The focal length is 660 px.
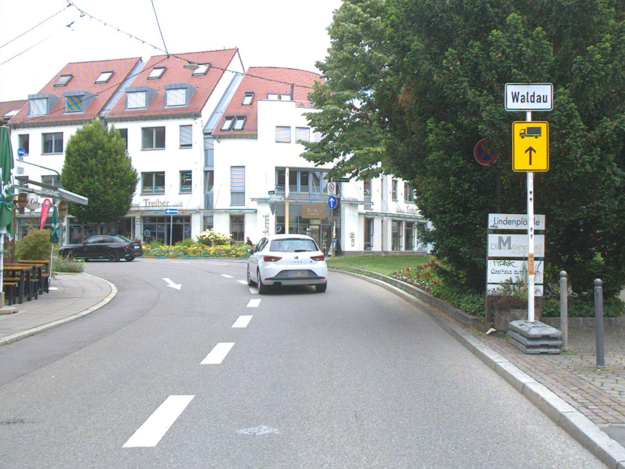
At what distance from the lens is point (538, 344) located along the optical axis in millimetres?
7743

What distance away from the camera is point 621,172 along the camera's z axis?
27.7ft

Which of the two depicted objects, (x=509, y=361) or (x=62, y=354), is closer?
(x=509, y=361)

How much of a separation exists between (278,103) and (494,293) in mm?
40594

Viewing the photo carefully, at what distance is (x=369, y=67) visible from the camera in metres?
12.0

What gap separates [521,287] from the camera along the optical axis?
9.08 m

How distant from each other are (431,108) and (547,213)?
249cm

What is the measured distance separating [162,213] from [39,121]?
557 inches

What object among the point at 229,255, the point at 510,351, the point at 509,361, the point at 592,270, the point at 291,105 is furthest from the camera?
the point at 291,105

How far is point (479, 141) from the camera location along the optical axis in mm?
10477

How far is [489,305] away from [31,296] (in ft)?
35.6

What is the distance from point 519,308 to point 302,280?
7.83m

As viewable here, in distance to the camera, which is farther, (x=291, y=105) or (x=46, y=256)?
(x=291, y=105)

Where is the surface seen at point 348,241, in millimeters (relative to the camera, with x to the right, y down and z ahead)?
(2756, 524, 49931)

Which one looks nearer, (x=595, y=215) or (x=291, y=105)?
(x=595, y=215)

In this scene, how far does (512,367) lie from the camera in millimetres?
7053

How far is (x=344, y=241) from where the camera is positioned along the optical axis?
49.8 meters

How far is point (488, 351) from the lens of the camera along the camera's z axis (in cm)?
785

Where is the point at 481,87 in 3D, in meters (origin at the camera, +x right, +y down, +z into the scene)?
(2.41, -1.99, 9.35)

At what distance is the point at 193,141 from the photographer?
4949 centimetres

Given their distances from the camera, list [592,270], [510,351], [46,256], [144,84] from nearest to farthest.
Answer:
[510,351], [592,270], [46,256], [144,84]

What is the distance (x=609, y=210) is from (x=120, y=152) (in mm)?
40569

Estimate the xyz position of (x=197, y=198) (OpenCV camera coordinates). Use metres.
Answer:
(-8.43, -2.57, 49.35)
